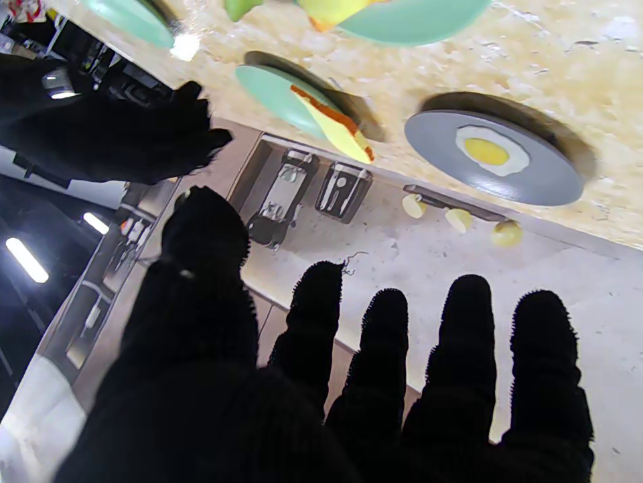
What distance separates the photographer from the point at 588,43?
0.191 m

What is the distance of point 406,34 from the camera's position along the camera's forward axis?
0.757 ft

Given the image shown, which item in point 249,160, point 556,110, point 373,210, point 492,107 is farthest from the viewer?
point 249,160

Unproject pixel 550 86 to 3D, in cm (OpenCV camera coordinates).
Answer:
(15.5, -10.5, 23.9)

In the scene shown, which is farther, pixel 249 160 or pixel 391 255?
pixel 249 160

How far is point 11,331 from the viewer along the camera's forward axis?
3.276 m

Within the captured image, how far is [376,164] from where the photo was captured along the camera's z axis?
26.32 inches

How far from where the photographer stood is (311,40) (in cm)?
34.5

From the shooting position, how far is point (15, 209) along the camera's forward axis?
4717 millimetres

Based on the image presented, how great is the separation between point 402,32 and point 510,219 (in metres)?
0.422

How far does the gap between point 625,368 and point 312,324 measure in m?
0.529

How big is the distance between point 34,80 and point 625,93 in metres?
0.351

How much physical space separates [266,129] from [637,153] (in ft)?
2.310

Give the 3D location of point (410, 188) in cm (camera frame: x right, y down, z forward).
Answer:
(16.0, -9.5, 64.7)

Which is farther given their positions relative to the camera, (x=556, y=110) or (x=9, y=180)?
(x=9, y=180)

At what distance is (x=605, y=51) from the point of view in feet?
0.626

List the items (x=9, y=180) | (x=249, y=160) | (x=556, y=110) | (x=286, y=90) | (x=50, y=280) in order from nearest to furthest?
(x=556, y=110)
(x=286, y=90)
(x=249, y=160)
(x=50, y=280)
(x=9, y=180)

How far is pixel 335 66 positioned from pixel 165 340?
0.364m

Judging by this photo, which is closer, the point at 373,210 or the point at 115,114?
the point at 115,114

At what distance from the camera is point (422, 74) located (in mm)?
305

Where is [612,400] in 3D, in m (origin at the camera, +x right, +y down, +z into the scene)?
(0.379, 0.207, 0.448)

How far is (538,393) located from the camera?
0.103 m

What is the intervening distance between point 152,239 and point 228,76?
1.713 ft
